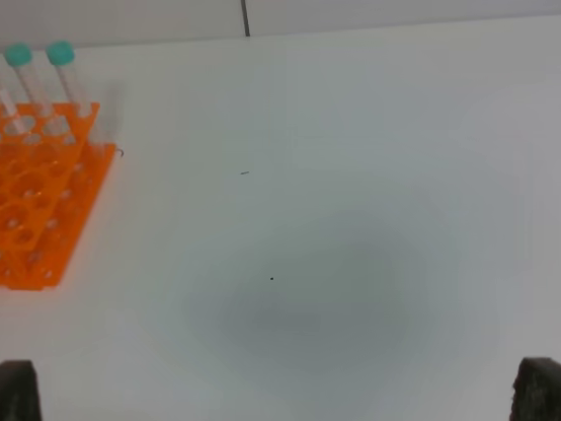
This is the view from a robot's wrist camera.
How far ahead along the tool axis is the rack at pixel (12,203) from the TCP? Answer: About 354 mm, forward only.
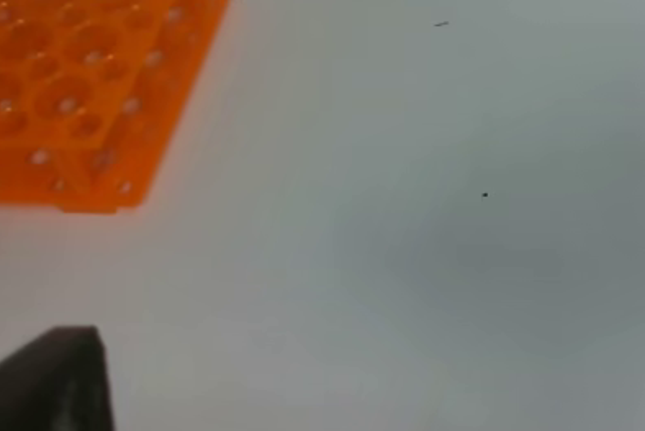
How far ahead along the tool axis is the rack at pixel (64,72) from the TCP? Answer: About 354 mm, forward only.
